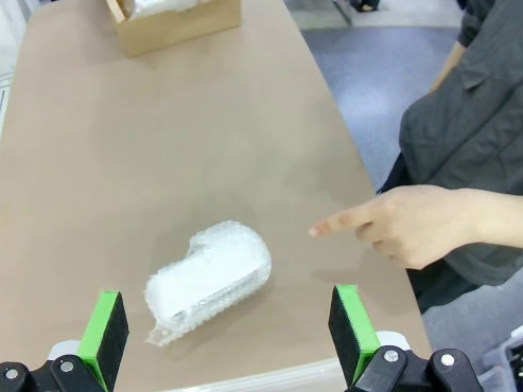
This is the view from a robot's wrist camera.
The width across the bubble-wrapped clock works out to 7.3cm.
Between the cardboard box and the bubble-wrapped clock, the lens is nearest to the bubble-wrapped clock.
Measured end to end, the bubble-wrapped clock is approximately 14.7cm.
